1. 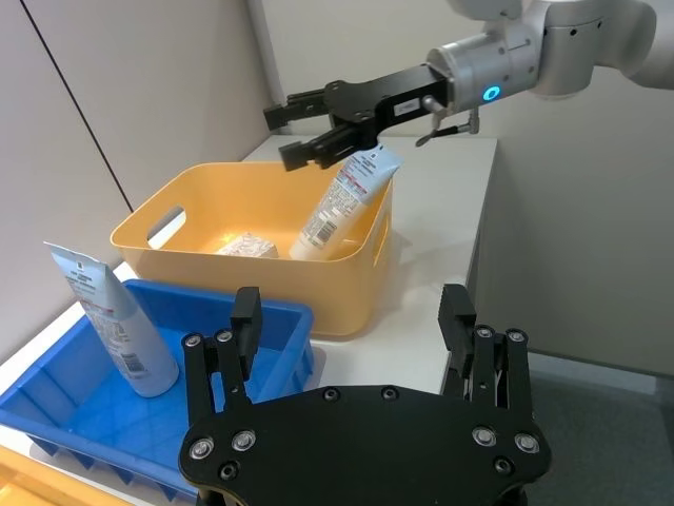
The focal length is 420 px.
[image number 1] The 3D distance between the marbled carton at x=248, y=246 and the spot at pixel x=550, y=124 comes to 623 mm.
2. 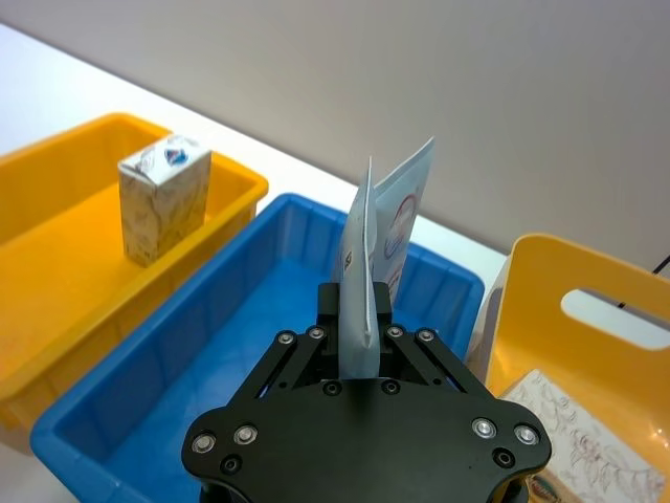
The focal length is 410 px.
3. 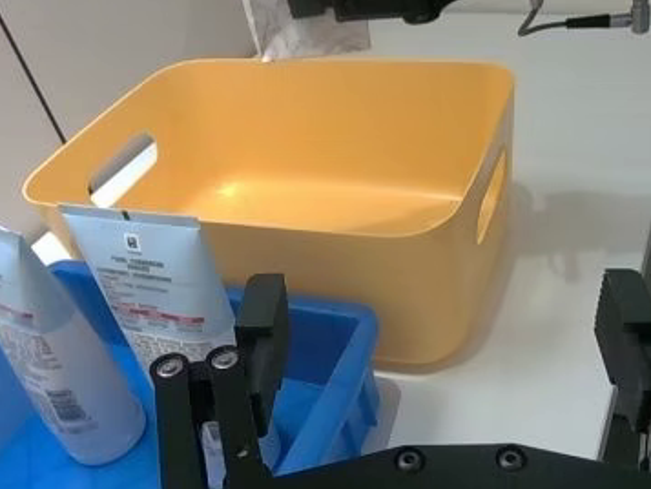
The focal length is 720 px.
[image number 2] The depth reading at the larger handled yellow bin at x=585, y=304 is 427 mm.
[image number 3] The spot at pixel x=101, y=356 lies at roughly 413 mm from the camera.
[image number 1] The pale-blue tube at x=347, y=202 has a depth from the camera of 428 mm.
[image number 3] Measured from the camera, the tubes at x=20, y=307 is 362 mm away.
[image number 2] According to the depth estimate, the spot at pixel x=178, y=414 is 269 mm from the camera.
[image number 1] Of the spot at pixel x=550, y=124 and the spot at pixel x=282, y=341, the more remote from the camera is the spot at pixel x=550, y=124.
